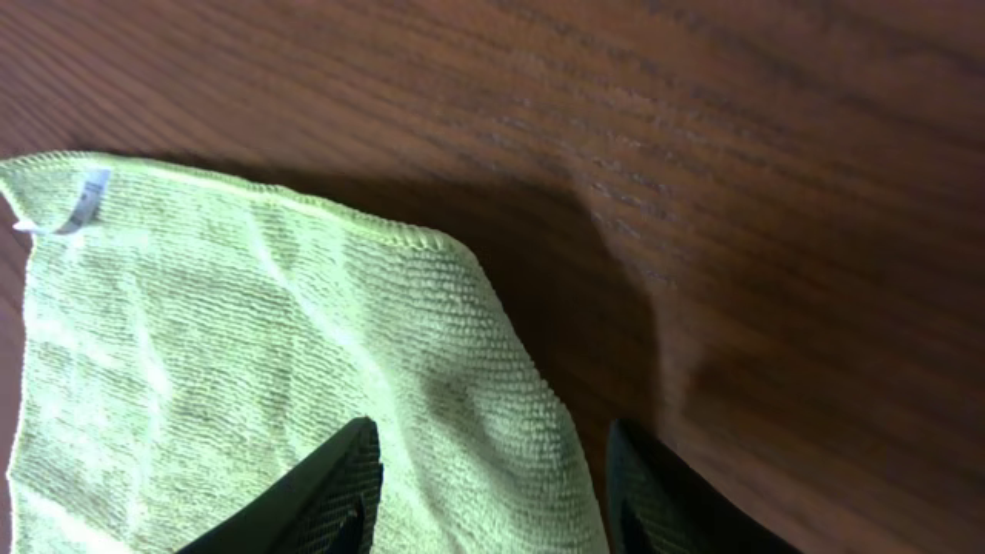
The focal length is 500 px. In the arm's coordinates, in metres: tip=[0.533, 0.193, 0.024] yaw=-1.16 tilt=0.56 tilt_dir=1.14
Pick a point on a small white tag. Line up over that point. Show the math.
Small white tag: pixel (97, 177)
Spot straight below the gripper: (523, 425)
Offset right in the image ≈ -0.170 m
Offset up in the image ≈ 0.068 m
Image right, in the arm's axes = (cos(yaw), sin(yaw)) = (cos(-1.16), sin(-1.16)) = (0.399, -0.917)
Image up, in the arm's axes = (-sin(yaw), cos(yaw)) = (0.917, 0.399)
Move = offset right * image right + offset up * image up = -0.170 * (0.399, -0.917) + 0.068 * (0.917, 0.399) = (-0.005, 0.183) m
Target = tip + move = (0.533, 0.193) + (-0.005, 0.183) = (0.528, 0.376) m
Distance to move = sqrt((-0.005)^2 + 0.183^2) = 0.183 m
Lined up before the move (within 0.02 m)? 0.183 >= 0.02, so no
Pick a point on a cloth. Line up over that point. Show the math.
Cloth: pixel (248, 314)
Spot straight below the gripper: (523, 425)
Offset right in the image ≈ -0.098 m
Offset up in the image ≈ 0.021 m
Image right, in the arm's axes = (cos(yaw), sin(yaw)) = (cos(-1.16), sin(-1.16)) = (0.399, -0.917)
Image up, in the arm's axes = (-sin(yaw), cos(yaw)) = (0.917, 0.399)
Move = offset right * image right + offset up * image up = -0.098 * (0.399, -0.917) + 0.021 * (0.917, 0.399) = (-0.020, 0.098) m
Target = tip + move = (0.533, 0.193) + (-0.020, 0.098) = (0.513, 0.291) m
Distance to move = sqrt((-0.020)^2 + 0.098^2) = 0.100 m
Lined up before the move (within 0.02 m)? 0.100 >= 0.02, so no
